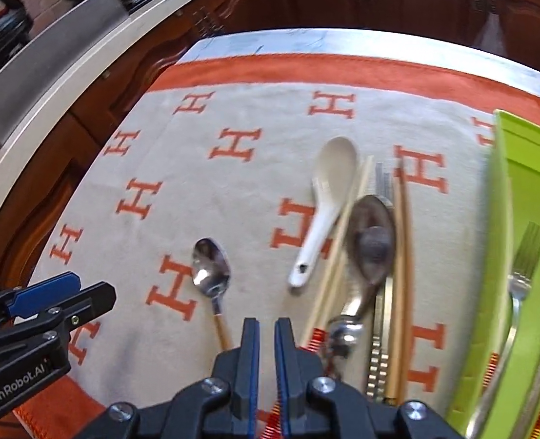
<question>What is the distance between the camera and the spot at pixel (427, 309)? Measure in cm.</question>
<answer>That's 17 cm.</answer>
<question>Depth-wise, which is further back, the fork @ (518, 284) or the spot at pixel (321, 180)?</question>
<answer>Farther: the spot at pixel (321, 180)</answer>
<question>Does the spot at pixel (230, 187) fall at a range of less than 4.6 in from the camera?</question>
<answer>No</answer>
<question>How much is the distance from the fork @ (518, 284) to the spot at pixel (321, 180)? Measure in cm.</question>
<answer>Somewhere around 17 cm.</answer>
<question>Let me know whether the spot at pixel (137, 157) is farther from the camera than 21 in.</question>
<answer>No</answer>
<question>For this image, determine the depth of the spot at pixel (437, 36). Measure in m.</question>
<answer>Close to 0.73 m.</answer>
